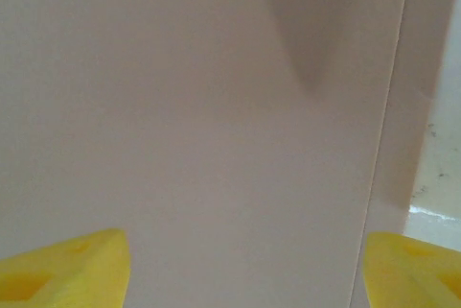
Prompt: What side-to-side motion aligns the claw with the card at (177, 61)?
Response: left 0.022 m

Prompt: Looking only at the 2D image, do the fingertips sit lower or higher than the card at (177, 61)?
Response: lower

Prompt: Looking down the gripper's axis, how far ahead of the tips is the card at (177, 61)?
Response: 0.042 m

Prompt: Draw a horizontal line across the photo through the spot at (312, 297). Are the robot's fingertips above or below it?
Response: above

